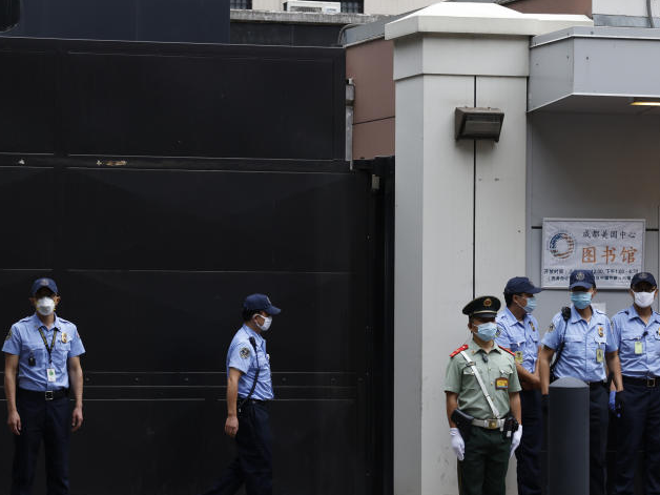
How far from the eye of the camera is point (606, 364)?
1195cm

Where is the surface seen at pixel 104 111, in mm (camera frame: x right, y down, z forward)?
(-1874, -1128, 12172)

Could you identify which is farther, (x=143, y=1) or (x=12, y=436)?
(x=143, y=1)

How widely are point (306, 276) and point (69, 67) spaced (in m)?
2.64

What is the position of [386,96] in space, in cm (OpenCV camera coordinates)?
(57, -155, 1511)

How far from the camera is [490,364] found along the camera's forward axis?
10325 millimetres

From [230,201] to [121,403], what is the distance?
1912 mm

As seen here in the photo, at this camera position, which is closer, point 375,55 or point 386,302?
point 386,302

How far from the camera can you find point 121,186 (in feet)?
39.9

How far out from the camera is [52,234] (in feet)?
39.4

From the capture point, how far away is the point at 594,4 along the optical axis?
41.8 feet

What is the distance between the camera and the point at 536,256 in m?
12.4

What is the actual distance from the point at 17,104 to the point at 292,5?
12107 mm

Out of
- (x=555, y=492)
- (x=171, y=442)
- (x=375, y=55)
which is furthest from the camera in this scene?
(x=375, y=55)

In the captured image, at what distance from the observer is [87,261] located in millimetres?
12063

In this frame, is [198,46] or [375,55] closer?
[198,46]

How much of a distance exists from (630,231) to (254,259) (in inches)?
125

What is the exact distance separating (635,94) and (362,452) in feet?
12.2

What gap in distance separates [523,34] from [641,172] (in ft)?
5.22

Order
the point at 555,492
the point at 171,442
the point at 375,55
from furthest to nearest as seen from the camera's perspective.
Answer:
the point at 375,55 → the point at 171,442 → the point at 555,492

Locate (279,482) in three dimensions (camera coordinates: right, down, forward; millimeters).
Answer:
(-428, 1976, 12341)

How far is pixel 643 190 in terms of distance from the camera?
12.7 m

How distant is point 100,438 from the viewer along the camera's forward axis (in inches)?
472
